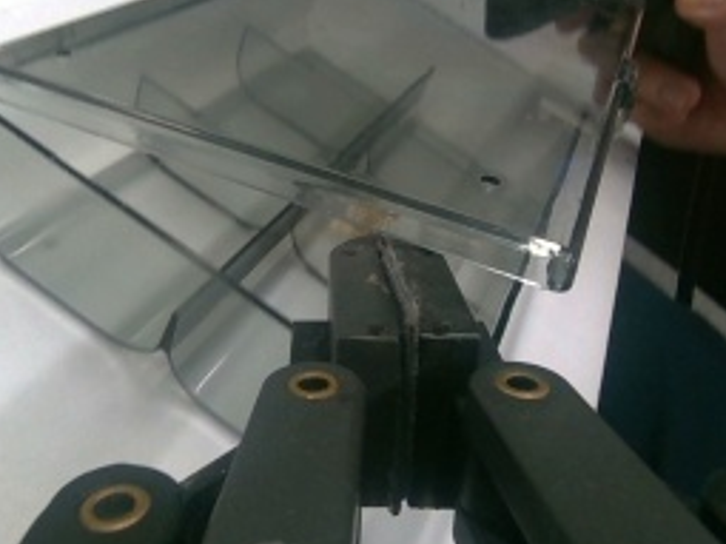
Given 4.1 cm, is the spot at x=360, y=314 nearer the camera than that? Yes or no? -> no
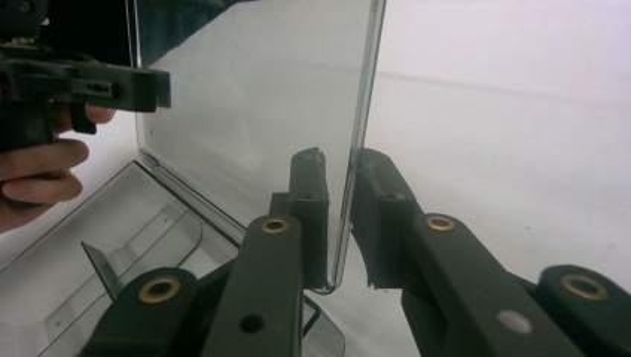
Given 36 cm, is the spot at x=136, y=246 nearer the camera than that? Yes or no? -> yes
